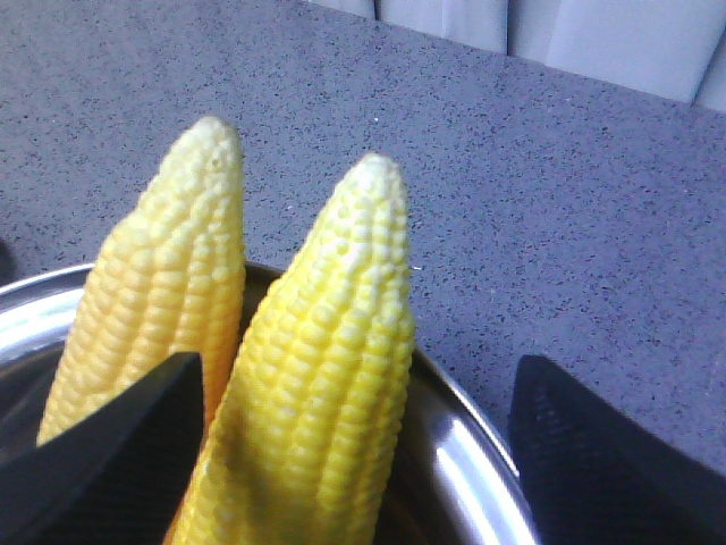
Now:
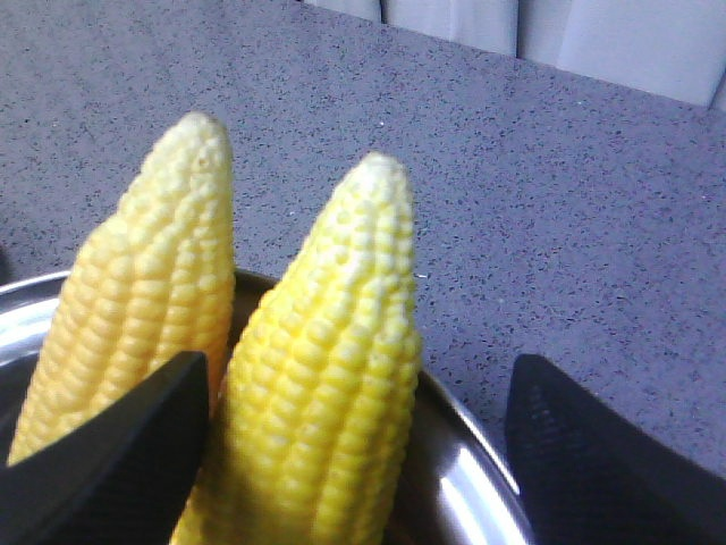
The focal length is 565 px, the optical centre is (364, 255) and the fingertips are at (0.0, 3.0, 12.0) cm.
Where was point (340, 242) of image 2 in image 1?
[341, 234]
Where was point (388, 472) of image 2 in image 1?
[386, 441]
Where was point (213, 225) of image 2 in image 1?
[226, 220]
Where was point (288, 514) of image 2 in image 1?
[297, 478]
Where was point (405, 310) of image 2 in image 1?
[400, 295]
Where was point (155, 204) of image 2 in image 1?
[173, 202]
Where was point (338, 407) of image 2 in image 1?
[340, 382]
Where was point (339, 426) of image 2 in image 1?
[342, 398]
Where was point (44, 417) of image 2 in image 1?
[72, 397]
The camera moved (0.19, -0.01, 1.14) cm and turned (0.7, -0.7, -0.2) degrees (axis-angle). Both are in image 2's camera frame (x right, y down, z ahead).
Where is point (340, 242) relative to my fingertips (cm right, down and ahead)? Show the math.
Same point in image 1: (341, 234)
Lens distortion: small
With the camera's turn undone = (341, 234) rotated by (-0.7, 0.7, 0.2) degrees = (348, 241)
Disparity in x = 348 - 340 = 8 px, too small to triangulate
Depth: about 10.9 cm
Right of the camera = (x - centre x) * depth / focal length = (340 - 364) * 10.9 / 565 = -0.5 cm
Down from the camera = (y - centre y) * depth / focal length = (242 - 255) * 10.9 / 565 = -0.3 cm
Offset = (right, down, depth) - fingertips = (-0.5, -0.3, 10.9) - (0.0, 3.0, 12.0) = (-0.5, -3.3, -1.1) cm
Would the fingertips close on that exact spot? no
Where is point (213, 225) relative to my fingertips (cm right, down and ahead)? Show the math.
Same point in image 1: (226, 220)
Lens distortion: small
With the camera's turn undone = (226, 220) rotated by (-0.7, 0.7, 0.2) degrees = (233, 227)
Disparity in x = 233 - 213 = 20 px
Pixels from centre = 233 - 364 = -131 px
Depth = (focal length * move right - pixels from centre * move ahead) / disparity = (565 * 0.19 - (-131) * 1.14) / 20 = (107.35 - (-149.34)) / 20 = 256.69 / 20 = 12.8 cm
Right of the camera = (x - centre x) * depth / focal length = (213 - 364) * 12.8 / 565 = -3.4 cm
Down from the camera = (y - centre y) * depth / focal length = (225 - 255) * 12.8 / 565 = -0.7 cm
Offset = (right, down, depth) - fingertips = (-3.4, -0.7, 12.8) - (0.0, 3.0, 12.0) = (-3.4, -3.7, 0.8) cm
Would the fingertips close on that exact spot? no
